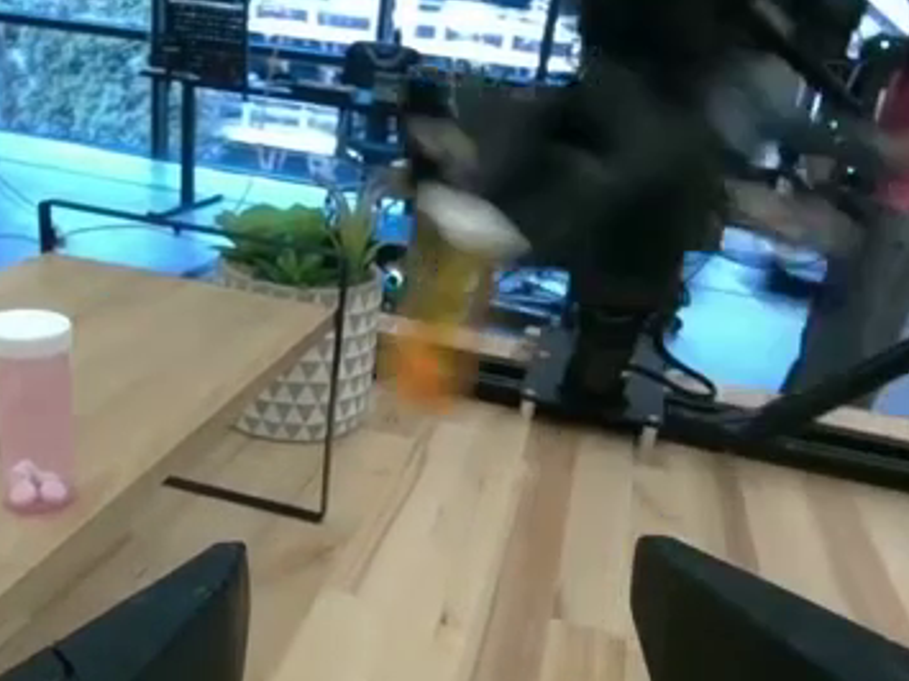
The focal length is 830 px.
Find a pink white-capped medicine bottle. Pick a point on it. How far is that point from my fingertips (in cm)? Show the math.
Where the fingertips would meet: at (441, 578), depth ≈ 11.0 cm
Pink white-capped medicine bottle: at (24, 336), depth ≈ 24.4 cm
Ahead = object depth − fingertip depth = 24.4 − 11.0 = 13.4 cm
Right of the fingertips ≈ -11.1 cm
Down from the fingertips ≈ -4.7 cm
Distance = √(ahead² + right² + down²) = √(13.4² + (-11.1)² + (-4.7)²) = 18.0 cm
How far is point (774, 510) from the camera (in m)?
0.637
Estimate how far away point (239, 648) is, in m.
0.098
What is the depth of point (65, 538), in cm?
25.8
